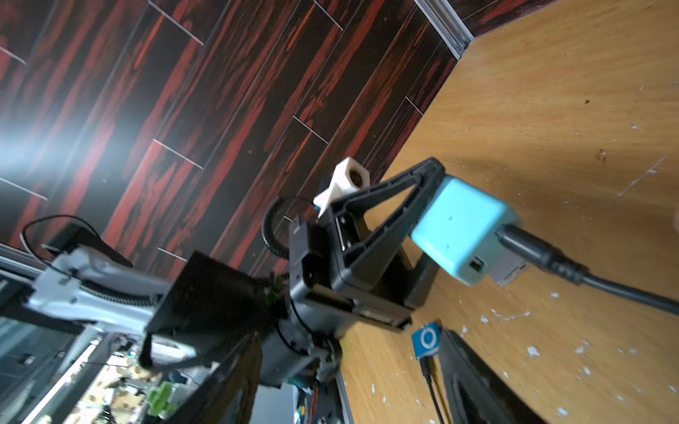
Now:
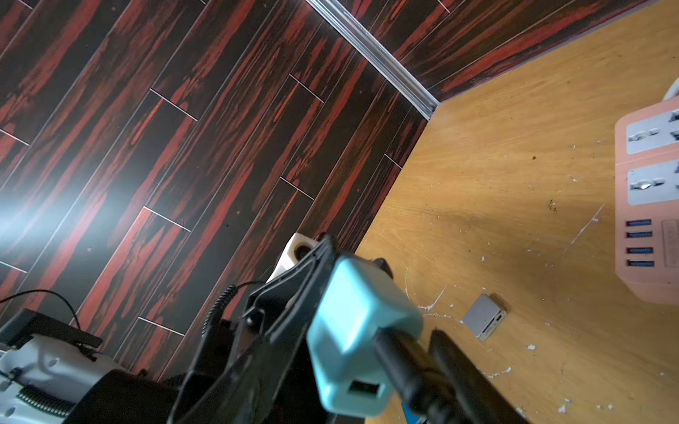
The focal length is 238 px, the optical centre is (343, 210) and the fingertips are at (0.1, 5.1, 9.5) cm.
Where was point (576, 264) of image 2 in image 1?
[620, 218]
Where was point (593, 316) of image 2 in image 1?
[630, 269]
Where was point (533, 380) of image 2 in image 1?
[552, 323]
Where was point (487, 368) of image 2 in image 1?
[503, 311]
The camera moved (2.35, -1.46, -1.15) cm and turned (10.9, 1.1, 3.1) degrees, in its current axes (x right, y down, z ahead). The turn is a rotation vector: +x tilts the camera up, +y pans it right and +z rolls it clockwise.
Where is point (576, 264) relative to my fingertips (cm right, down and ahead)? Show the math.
Same point in image 1: (620, 218)
Lens distortion: small
With the camera's turn undone = (620, 218) rotated by (-10.9, -1.1, -3.1) degrees = (616, 248)
Disparity in x = 616 - 576 = 40 px
Pixels from centre = 616 - 343 = 273 px
Depth = (focal length × move right - pixels from centre × move ahead) / disparity = (238 × 2.35 - 273 × (-1.15)) / 40 = (559.3 - (-313.95)) / 40 = 873.25 / 40 = 21.8 cm
Right of the camera ≈ 21.5 cm
Down from the camera ≈ 4.7 cm
From the fingertips = (right, down, depth) - fingertips = (21.5, 4.7, 21.8) - (0.1, 5.1, 9.5) = (21.4, -0.4, 12.3) cm
Would closing now pinch that exact spot? no
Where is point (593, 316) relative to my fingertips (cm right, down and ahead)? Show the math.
Same point in image 1: (630, 269)
Lens distortion: small
With the camera's turn undone = (630, 269) rotated by (-10.9, -1.1, -3.1) degrees = (640, 301)
Disparity in x = 640 - 593 = 47 px
Pixels from centre = 640 - 343 = 297 px
Depth = (focal length × move right - pixels from centre × move ahead) / disparity = (238 × 2.35 - 297 × (-1.15)) / 47 = (559.3 - (-341.55)) / 47 = 900.85 / 47 = 19.2 cm
Right of the camera ≈ 20.2 cm
Down from the camera ≈ 8.1 cm
From the fingertips = (right, down, depth) - fingertips = (20.2, 8.1, 19.2) - (0.1, 5.1, 9.5) = (20.1, 3.0, 9.7) cm
Would closing now pinch that exact spot? no
